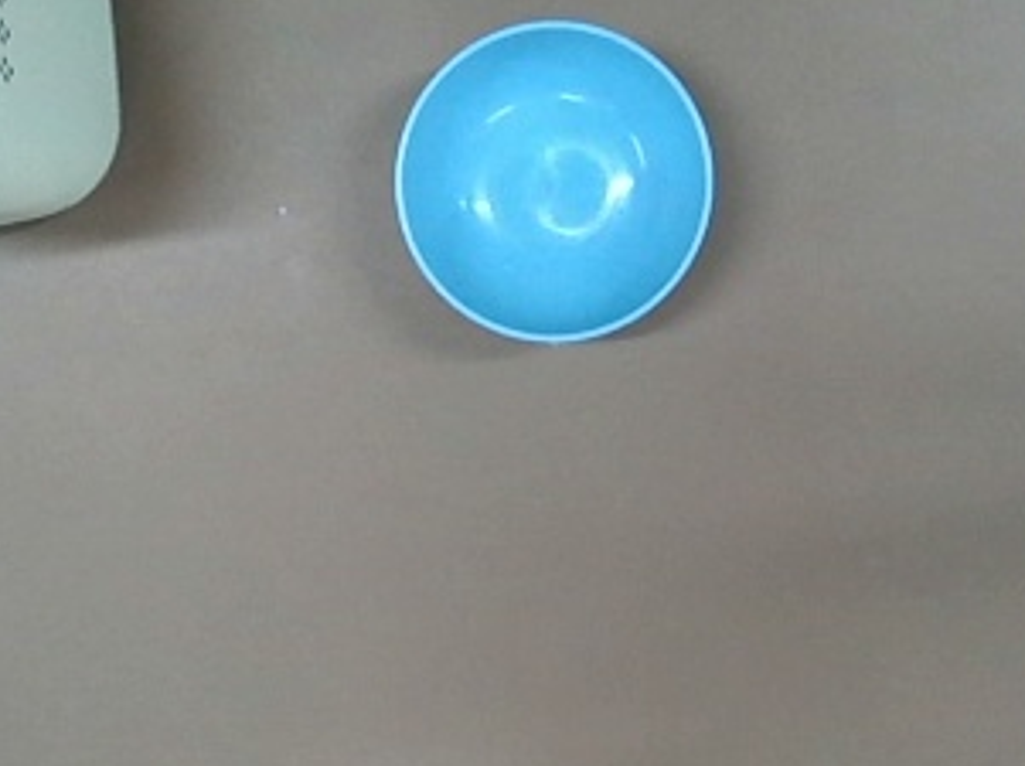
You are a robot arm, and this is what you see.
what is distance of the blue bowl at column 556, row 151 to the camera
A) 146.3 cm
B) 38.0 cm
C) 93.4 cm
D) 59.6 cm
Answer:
D) 59.6 cm
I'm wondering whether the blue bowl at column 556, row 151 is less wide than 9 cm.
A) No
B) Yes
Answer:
A) No
